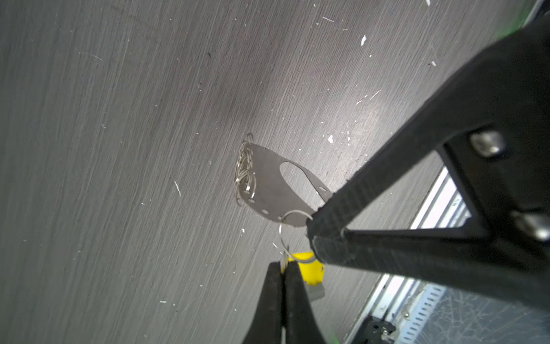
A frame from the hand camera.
Compute the depth of the point at x=449, y=193 in camera coordinates. Measure in inches. Answer in a sentence. That's 12.7 inches.
How far off is the point at x=258, y=75 from whoever took this picture? Measure in inches. Tell me briefly. Depth: 10.6 inches.
Find the real distance, not the image one, between the point at x=258, y=75 and the point at x=449, y=193. Measure in inches. Tell me briefly. Estimated: 14.3 inches.
Which lies at the greater depth: the point at x=91, y=167 or the point at x=91, y=15? Tell me briefly. Farther: the point at x=91, y=167
How far does the point at x=265, y=239 lie from the point of view of this shot? Measure in inches. Tell me briefly. About 12.8 inches.
Report the depth value at the point at x=222, y=234. Measure in inches. Answer in a sentence. I'd say 12.6 inches.
